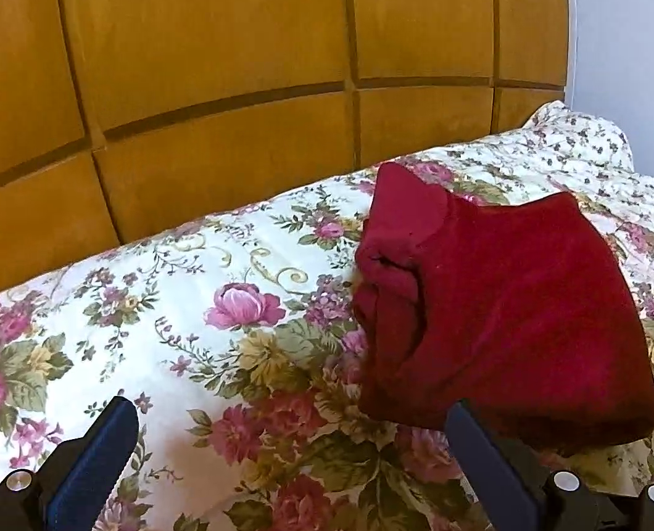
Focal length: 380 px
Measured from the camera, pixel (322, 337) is 30 cm away.
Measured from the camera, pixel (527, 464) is 7 cm away.
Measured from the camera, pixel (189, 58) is 42 cm away.
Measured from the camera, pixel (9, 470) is 18 cm away.
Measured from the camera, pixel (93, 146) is 41 cm away.
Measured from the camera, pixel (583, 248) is 28 cm away.
